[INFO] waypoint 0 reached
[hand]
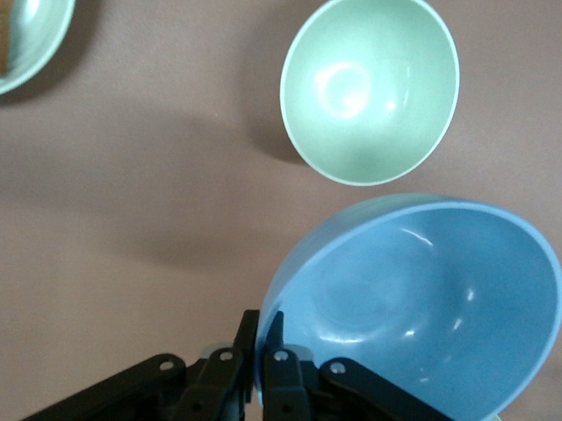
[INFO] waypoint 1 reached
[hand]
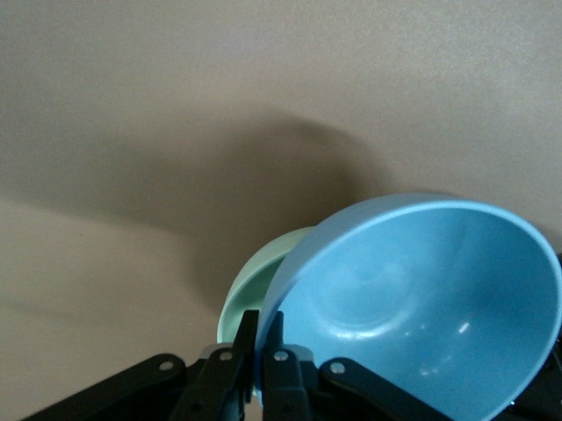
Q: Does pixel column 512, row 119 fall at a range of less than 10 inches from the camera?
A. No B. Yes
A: B
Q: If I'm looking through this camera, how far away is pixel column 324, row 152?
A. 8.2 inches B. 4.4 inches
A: A
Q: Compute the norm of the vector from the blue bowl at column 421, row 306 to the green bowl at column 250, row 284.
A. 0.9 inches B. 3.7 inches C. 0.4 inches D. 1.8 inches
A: B
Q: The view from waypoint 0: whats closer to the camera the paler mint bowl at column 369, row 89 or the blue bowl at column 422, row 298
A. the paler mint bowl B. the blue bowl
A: B
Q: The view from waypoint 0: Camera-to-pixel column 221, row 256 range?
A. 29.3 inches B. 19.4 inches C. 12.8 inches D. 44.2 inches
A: C
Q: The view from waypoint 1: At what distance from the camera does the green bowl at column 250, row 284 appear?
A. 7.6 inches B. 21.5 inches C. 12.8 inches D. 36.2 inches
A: A
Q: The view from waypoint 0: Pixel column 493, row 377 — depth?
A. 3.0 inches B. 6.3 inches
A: B
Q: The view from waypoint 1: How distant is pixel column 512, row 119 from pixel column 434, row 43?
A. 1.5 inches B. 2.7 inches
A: B
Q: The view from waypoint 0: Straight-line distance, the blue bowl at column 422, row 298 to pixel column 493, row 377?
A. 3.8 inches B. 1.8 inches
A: B
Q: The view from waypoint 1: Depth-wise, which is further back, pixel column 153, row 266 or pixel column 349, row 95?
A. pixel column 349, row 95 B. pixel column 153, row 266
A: B
